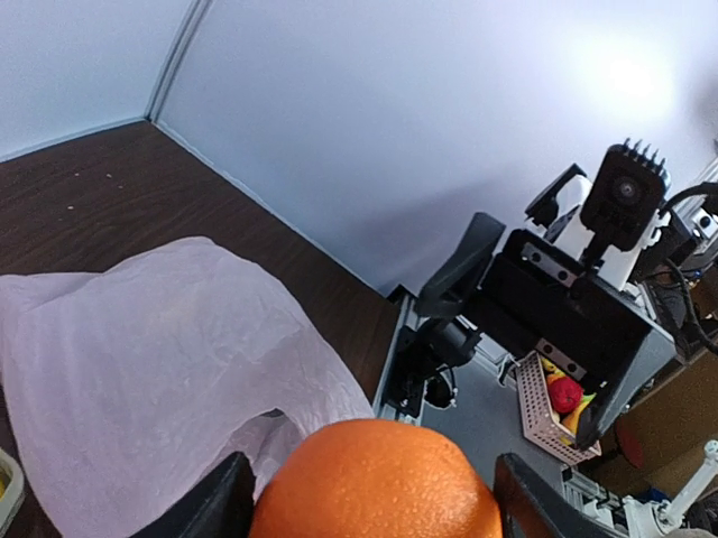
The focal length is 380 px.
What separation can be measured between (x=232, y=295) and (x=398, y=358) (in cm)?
40.8

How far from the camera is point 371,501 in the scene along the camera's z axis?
0.219ft

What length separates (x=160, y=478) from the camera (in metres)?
0.178

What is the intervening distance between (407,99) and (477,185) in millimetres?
208

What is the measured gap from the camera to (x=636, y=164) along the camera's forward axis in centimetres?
14.2

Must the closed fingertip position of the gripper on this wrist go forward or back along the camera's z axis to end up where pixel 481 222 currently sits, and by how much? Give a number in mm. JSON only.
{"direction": "forward", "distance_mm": 112}

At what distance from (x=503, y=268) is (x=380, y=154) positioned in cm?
53.1

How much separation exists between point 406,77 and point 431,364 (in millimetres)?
508

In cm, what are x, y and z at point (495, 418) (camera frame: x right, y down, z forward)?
(25.3, 27.7, 69.2)

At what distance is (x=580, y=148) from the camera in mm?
598

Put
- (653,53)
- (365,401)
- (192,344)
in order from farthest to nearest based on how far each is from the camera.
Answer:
(653,53) → (365,401) → (192,344)

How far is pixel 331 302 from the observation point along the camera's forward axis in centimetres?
65.7

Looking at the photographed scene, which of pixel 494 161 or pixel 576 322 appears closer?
pixel 576 322

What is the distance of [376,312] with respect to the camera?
0.713 meters

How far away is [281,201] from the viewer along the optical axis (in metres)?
0.788

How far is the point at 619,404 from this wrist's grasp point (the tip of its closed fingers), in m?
0.112

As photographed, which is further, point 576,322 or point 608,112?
point 608,112

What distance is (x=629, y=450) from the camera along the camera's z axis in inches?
72.55

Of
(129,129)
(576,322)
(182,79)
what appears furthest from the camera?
(182,79)

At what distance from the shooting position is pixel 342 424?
0.291 feet

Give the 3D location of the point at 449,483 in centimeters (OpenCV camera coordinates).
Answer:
(1.7, 4.4, 7.2)

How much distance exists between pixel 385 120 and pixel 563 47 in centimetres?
36.3

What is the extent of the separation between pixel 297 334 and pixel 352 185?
18.54 inches

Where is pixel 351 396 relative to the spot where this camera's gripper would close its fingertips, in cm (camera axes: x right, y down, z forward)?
(-1.9, 7.4, 30.7)

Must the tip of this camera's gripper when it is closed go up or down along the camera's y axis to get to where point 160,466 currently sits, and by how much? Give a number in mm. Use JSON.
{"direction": "down", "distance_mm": 57}

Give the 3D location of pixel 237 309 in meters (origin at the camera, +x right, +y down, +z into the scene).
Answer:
(-0.102, 0.023, 0.282)
